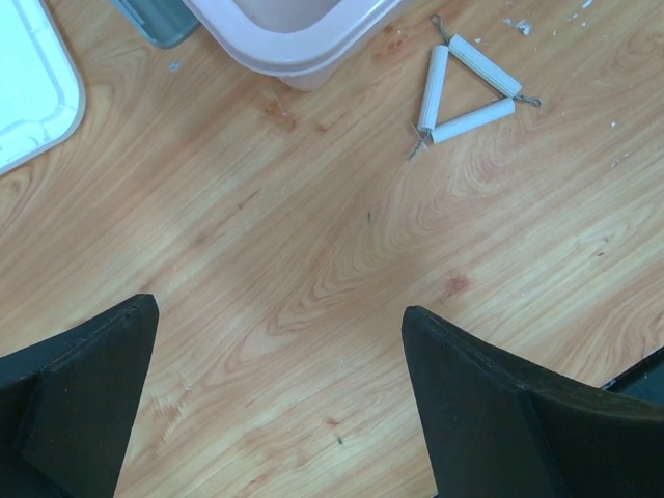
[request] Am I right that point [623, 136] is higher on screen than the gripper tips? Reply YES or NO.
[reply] YES
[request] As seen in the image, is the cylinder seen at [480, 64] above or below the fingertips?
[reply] above
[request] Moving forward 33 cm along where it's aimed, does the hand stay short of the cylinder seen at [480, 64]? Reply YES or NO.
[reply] NO
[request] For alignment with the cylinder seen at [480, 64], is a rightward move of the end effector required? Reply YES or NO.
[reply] YES
